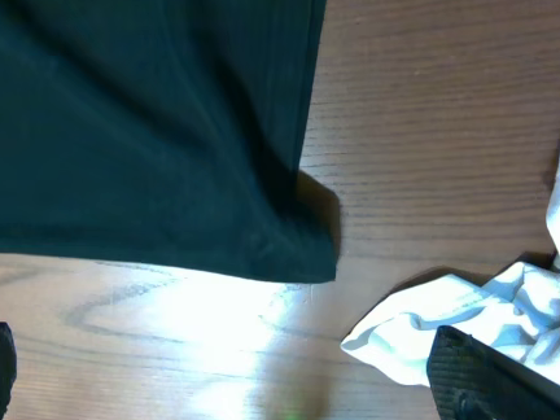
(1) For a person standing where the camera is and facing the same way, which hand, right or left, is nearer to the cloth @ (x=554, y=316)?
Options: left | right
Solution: right
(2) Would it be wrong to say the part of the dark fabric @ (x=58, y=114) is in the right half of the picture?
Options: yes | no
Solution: yes
